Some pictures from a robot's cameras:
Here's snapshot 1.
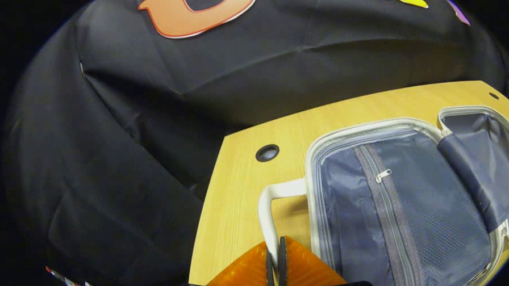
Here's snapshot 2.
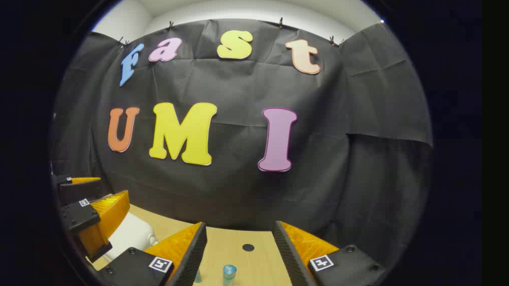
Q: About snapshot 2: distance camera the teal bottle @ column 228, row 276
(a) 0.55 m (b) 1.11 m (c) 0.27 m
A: (c) 0.27 m
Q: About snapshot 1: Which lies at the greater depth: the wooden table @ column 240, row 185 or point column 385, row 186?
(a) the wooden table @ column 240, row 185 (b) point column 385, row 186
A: (a) the wooden table @ column 240, row 185
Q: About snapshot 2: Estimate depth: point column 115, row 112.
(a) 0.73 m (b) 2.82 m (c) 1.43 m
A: (a) 0.73 m
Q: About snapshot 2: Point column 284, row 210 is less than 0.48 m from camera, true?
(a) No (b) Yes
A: (a) No
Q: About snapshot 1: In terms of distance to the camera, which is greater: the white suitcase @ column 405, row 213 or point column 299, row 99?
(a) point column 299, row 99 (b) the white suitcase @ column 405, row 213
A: (a) point column 299, row 99
